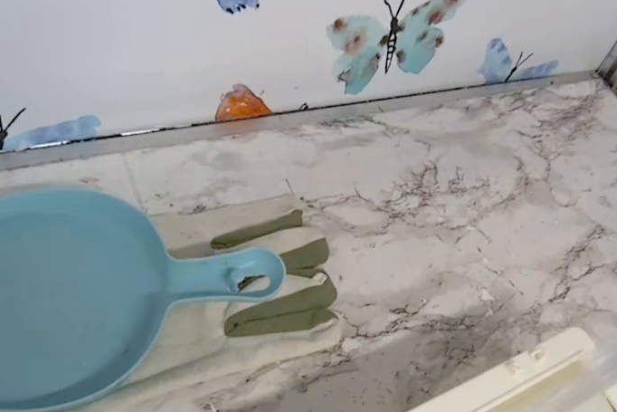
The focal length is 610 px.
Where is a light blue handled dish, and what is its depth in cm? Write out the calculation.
Pixel: (71, 283)
Endpoints: (93, 398), (135, 208)
Size in the image = √((135 − 93)² + (398 − 208)²) = 195 px
Physical size ≈ 12.5 cm
Depth = focal length × physical size ÷ size in the image = 610 × 12.5 ÷ 195 = 39.1 cm
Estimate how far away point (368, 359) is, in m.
0.46
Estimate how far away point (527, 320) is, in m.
0.52
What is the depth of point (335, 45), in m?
0.57
